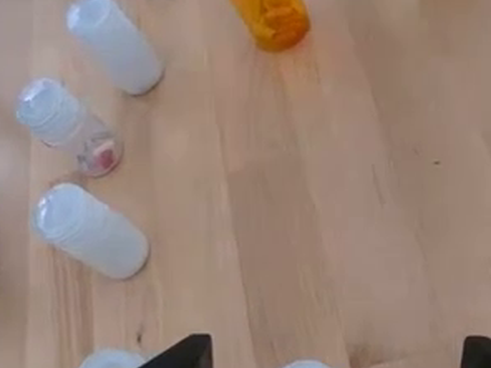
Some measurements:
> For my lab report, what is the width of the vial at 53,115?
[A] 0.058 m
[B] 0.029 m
B
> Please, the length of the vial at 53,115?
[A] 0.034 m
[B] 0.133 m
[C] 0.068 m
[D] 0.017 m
C
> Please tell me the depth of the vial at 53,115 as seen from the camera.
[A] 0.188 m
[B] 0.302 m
B
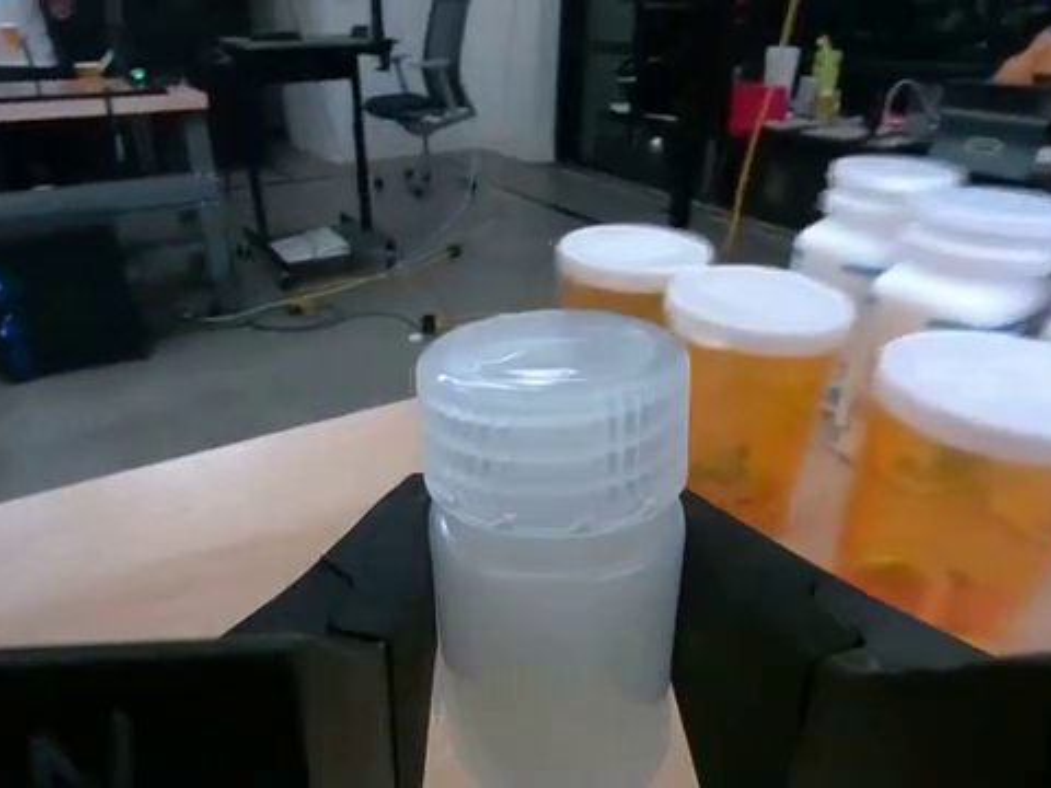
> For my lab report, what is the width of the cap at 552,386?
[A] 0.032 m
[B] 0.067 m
A
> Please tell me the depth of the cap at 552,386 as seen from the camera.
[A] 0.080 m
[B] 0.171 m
A
